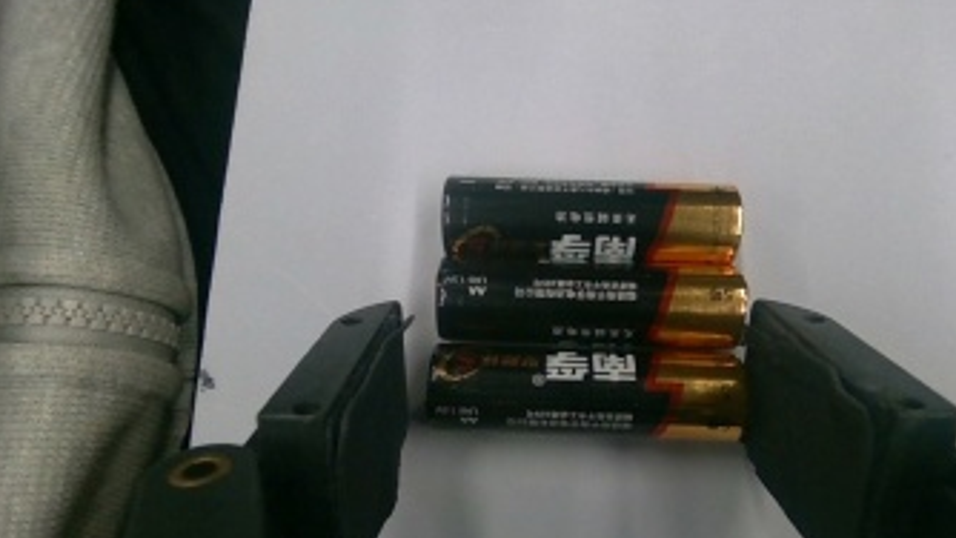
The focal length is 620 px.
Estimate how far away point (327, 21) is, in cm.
12.5
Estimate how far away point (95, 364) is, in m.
0.13
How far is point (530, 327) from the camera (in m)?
0.10
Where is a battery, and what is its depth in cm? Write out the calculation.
Position in the image: (539, 221)
Edges: (445, 219), (739, 226)
Apparent size = √((739 - 445)² + (226 - 219)²) = 294 px
Actual size ≈ 4.8 cm
Distance = focal length × actual size / apparent size = 620 × 4.8 / 294 = 10.1 cm
